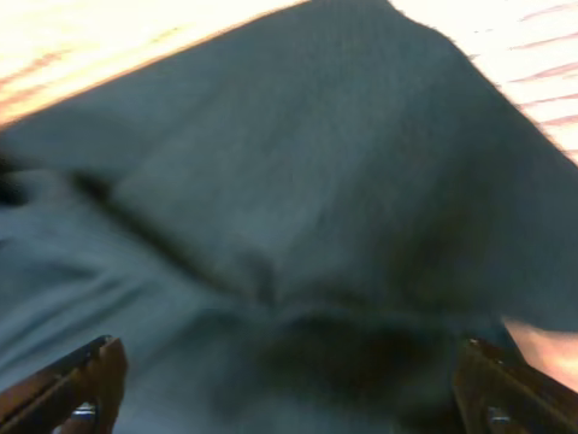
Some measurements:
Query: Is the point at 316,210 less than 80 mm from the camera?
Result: no
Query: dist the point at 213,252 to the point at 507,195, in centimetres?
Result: Close to 12.2 cm.
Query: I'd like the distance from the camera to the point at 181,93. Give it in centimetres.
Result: I'd say 17.6 cm.
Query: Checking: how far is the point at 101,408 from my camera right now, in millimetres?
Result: Roughly 85 mm.
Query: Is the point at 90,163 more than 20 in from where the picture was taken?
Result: no
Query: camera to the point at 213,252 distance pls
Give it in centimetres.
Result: It's about 17.6 cm away.
